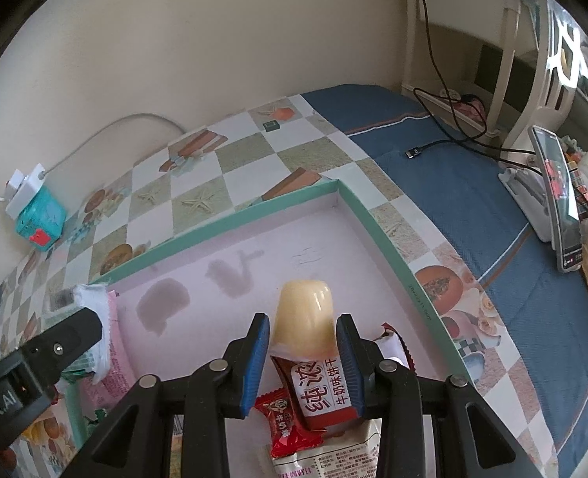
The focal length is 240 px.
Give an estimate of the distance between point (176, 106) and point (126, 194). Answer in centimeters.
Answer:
about 15.8 centimeters
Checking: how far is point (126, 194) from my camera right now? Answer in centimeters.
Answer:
about 28.3 centimeters
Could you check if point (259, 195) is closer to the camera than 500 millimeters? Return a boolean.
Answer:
true
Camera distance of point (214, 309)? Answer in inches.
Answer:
about 6.7 inches
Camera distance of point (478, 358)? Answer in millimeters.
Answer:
about 121 millimeters
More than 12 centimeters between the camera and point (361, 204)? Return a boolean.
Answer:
true
